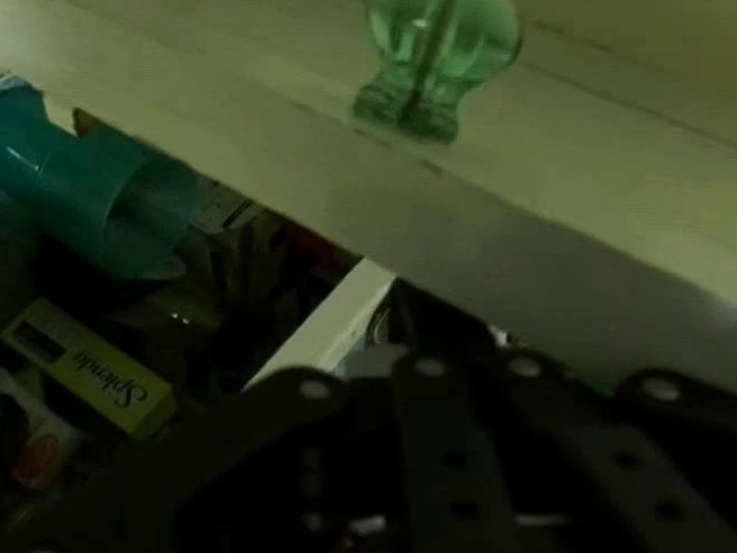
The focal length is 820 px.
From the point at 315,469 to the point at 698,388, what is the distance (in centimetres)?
5.6

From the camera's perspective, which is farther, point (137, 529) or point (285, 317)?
point (285, 317)

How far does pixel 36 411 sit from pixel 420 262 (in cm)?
47.8

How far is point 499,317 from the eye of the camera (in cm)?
14.3

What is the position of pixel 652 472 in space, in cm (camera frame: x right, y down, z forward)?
(3.2, 2.2, 10.0)

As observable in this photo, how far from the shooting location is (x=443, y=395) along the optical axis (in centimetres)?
12.0

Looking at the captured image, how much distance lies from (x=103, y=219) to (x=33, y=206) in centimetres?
6.6

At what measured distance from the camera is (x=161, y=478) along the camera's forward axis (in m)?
0.10

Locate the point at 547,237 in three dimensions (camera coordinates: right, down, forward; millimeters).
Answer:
(27, -6, 132)

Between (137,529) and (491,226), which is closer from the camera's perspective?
(137,529)

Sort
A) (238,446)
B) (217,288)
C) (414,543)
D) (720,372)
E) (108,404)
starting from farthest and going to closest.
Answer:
1. (217,288)
2. (108,404)
3. (720,372)
4. (238,446)
5. (414,543)

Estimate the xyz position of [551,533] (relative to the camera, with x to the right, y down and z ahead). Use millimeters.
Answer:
(20, 29, 98)

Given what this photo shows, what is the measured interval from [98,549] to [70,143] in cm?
45.3

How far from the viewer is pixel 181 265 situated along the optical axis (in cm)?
65.3

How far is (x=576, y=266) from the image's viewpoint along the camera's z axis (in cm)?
13.2

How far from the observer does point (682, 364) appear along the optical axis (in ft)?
0.43

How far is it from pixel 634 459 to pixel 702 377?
0.03m

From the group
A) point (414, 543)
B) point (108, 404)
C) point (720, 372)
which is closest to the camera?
point (414, 543)

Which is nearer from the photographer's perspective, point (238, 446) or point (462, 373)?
point (238, 446)

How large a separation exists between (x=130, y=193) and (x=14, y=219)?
0.15 metres

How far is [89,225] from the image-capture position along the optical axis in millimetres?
477

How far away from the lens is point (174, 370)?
2.053 ft

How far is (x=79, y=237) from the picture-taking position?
0.49 m
